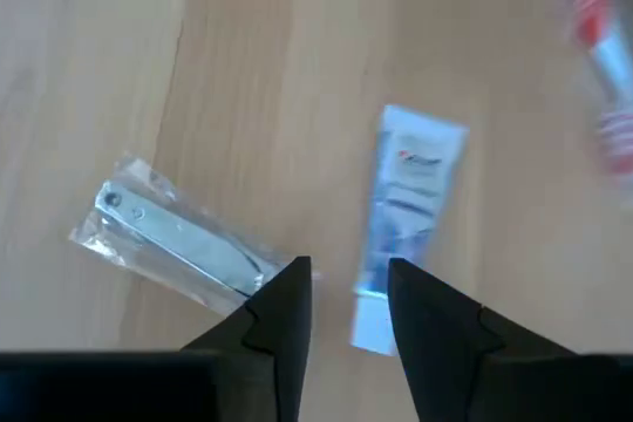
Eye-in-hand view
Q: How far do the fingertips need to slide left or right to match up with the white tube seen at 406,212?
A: Right: 23 mm
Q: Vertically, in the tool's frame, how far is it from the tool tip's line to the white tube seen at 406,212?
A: Up: 4 mm
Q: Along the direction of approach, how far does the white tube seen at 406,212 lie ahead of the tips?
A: ~39 mm
